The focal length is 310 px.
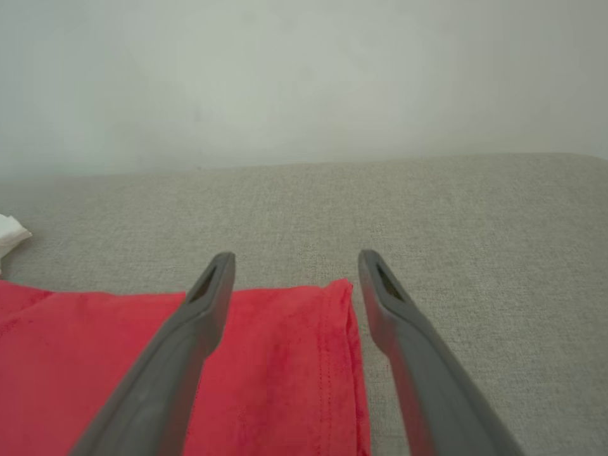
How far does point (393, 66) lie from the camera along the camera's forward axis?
0.382 m

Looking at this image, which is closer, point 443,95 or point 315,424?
point 315,424

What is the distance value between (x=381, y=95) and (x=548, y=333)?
330mm

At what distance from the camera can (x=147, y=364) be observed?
65 millimetres

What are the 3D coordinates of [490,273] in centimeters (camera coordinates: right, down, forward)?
(12.4, 3.0, 20.2)

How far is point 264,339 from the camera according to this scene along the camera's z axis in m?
0.176

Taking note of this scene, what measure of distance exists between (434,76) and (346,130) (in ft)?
0.406

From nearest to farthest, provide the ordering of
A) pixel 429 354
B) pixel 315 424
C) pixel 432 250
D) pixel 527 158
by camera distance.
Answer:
pixel 429 354 < pixel 315 424 < pixel 432 250 < pixel 527 158

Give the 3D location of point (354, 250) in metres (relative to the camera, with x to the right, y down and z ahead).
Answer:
(0.037, 0.016, 0.226)

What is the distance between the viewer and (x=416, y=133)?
434mm

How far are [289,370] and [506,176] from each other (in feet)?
0.854

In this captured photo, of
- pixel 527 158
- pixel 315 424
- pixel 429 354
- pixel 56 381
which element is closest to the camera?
pixel 429 354

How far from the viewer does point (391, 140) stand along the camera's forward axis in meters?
0.444

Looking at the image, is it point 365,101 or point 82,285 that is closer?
point 82,285

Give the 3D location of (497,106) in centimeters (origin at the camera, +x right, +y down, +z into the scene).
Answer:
(24.7, -15.6, 40.1)

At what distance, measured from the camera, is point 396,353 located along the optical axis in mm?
75

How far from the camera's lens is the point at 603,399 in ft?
0.466

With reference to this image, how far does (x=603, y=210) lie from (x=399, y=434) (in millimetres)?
248

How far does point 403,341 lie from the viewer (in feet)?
0.241

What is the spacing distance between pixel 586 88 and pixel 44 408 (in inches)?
23.64

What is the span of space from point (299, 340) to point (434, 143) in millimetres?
374

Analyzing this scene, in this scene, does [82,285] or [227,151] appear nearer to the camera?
[82,285]

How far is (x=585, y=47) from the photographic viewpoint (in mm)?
349
